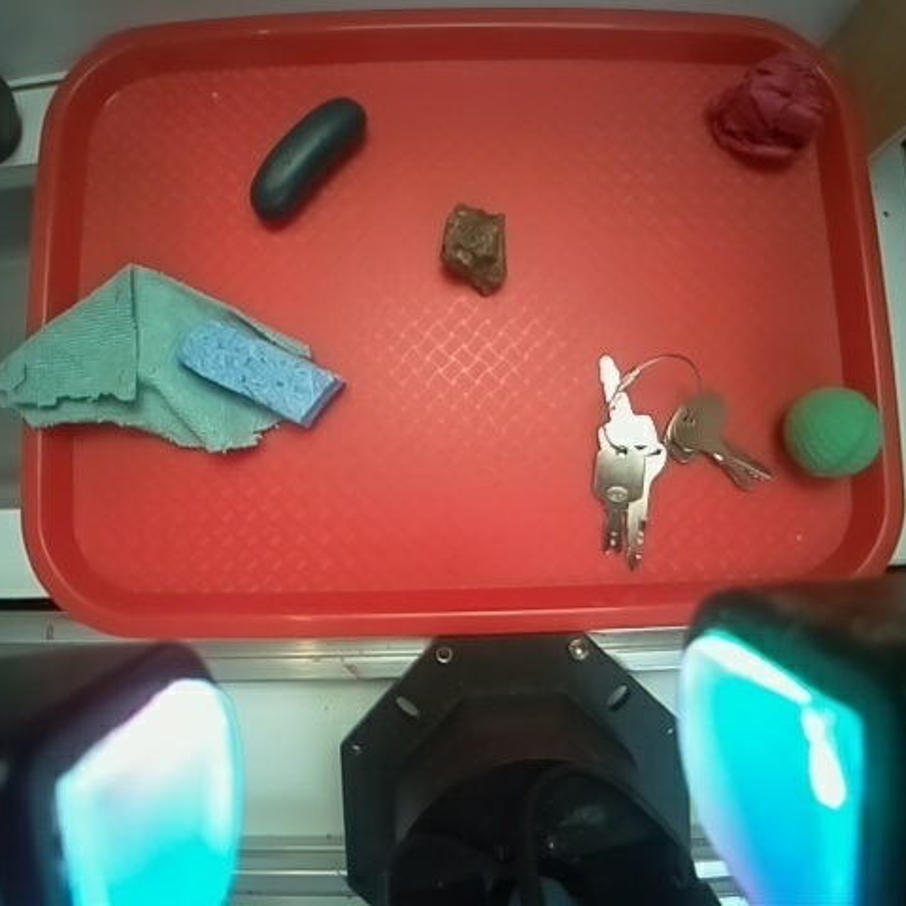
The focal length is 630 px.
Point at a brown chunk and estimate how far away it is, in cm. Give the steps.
Location: (474, 240)
Edges: (474, 208), (474, 287)
Size in pixels = 287 - 208 = 79 px
Real size ≈ 3.5 cm
Depth = focal length · real size / size in pixels = 630 · 3.5 / 79 = 27.9 cm
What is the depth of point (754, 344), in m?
0.301
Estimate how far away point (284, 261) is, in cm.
29.9
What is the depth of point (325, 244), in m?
0.300
